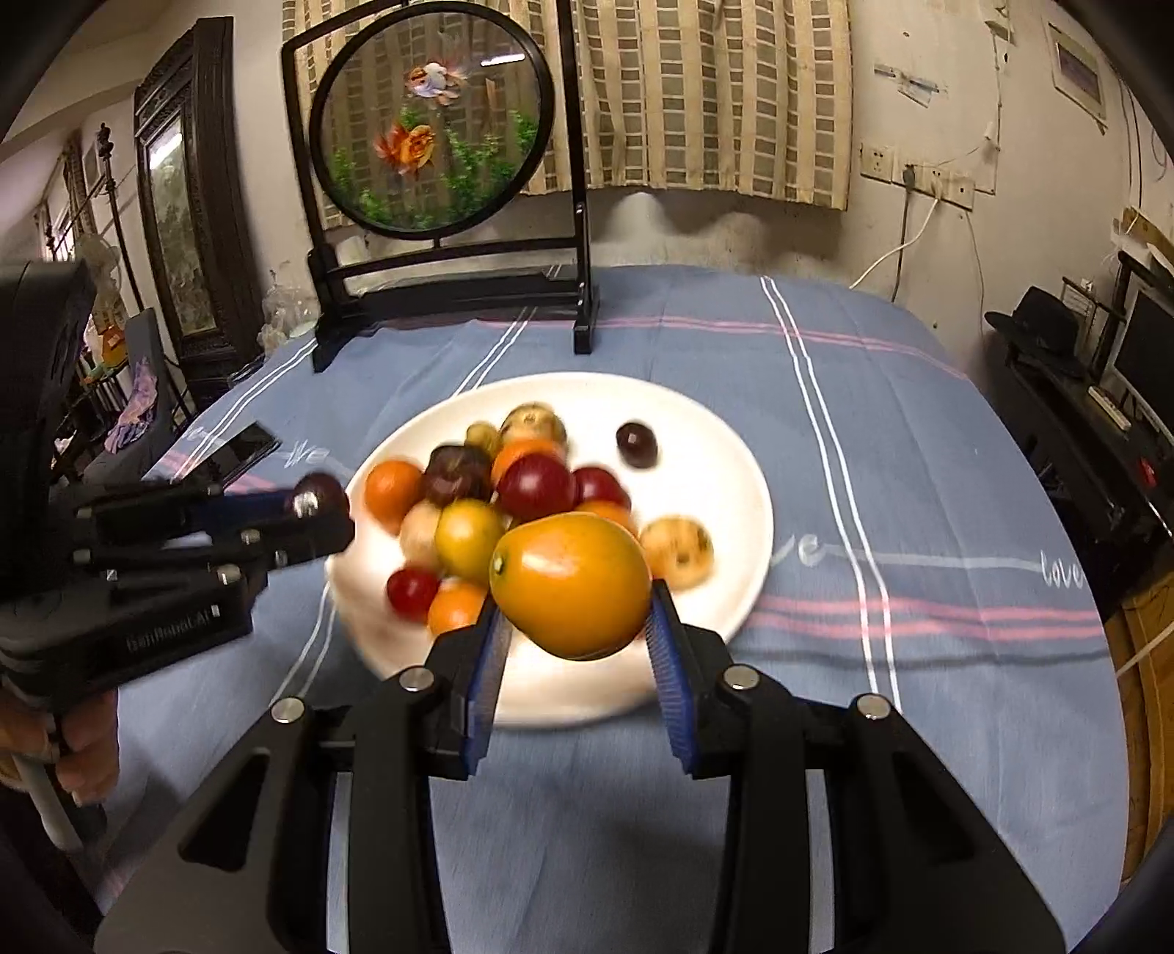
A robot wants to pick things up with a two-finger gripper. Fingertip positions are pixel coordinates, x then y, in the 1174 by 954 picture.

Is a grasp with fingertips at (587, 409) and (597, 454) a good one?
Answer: No

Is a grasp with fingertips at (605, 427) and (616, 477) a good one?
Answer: No

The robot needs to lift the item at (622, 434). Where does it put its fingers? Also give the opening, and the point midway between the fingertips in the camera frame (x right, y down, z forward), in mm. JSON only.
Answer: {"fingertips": [[601, 454], [672, 452]], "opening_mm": 47, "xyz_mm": [37, -17, 297]}

